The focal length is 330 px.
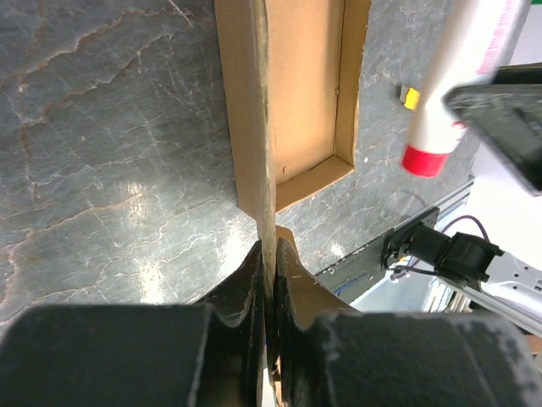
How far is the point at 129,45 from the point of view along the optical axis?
7.43 inches

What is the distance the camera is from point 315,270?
1.454 ft

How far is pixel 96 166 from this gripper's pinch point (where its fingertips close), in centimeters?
12.8

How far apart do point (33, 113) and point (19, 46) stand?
0.103 feet

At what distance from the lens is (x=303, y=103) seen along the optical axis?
29.6 cm

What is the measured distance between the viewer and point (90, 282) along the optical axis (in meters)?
0.230

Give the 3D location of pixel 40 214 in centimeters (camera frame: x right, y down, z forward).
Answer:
(-13.8, 0.6, 19.2)

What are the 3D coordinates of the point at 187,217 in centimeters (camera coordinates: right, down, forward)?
(-7.1, 1.1, 26.5)

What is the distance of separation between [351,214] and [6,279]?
0.367m

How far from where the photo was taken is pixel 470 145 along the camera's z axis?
68.7 centimetres

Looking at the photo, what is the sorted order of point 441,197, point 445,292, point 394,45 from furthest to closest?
point 445,292, point 441,197, point 394,45

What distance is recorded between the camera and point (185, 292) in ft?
0.974

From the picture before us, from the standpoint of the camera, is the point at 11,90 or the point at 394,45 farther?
the point at 394,45

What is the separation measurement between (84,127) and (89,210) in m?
0.053

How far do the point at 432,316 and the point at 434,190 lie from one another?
678 millimetres

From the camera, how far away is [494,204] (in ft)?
2.610

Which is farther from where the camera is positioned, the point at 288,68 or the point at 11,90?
the point at 288,68

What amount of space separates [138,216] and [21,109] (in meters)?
0.095

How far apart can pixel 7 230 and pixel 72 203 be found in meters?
0.035

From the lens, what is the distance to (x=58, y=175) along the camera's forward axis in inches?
7.49

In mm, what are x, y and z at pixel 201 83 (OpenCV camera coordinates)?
(-52, -83, 228)

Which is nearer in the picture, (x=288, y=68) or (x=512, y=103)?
(x=512, y=103)

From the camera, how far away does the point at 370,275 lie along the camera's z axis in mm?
580

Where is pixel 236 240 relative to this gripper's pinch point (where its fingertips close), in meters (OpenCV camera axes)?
(-0.035, 0.015, 0.167)

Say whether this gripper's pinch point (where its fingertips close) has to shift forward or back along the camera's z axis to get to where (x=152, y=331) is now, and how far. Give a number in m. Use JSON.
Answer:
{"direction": "back", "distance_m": 0.114}

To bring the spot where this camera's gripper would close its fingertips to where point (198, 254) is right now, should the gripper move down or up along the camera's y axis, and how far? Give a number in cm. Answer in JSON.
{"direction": "down", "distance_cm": 2.5}

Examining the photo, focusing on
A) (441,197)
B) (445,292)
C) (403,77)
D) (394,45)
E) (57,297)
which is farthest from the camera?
(445,292)
